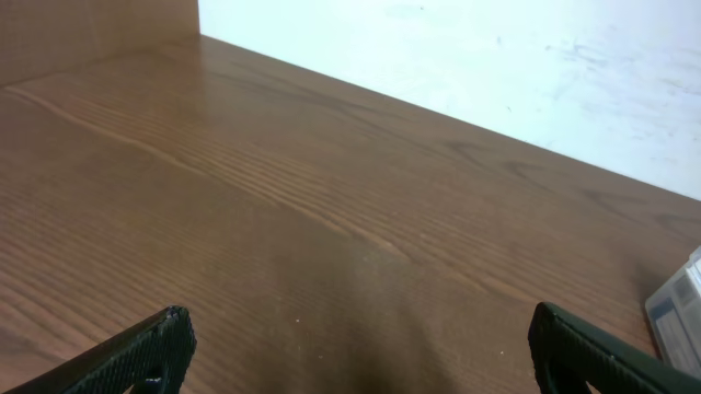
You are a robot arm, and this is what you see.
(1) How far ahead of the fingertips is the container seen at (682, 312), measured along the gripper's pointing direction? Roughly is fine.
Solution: 145 millimetres ahead.
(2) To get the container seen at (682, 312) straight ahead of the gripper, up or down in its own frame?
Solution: Go down.
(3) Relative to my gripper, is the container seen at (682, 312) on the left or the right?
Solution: Confirmed: right.
